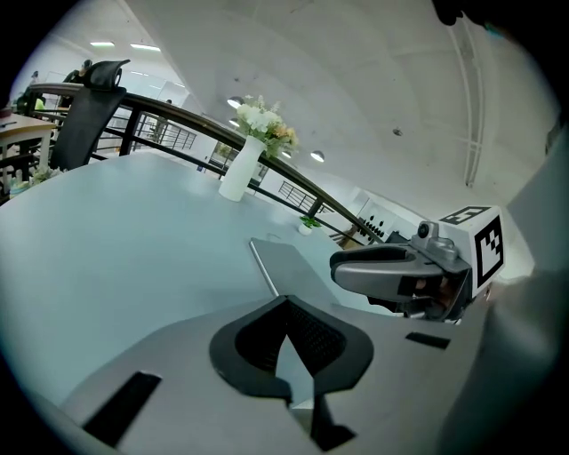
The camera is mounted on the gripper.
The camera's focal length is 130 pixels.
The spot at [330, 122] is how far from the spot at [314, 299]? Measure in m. 4.83 metres.
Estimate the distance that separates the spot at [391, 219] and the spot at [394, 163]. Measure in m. 2.35 metres.
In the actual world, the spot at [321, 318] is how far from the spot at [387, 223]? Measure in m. 6.03 metres.
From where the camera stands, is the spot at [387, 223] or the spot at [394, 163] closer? The spot at [394, 163].
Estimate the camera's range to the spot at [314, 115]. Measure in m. 3.48 metres.
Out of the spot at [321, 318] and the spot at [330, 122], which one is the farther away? The spot at [330, 122].
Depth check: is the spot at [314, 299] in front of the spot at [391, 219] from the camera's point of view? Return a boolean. True
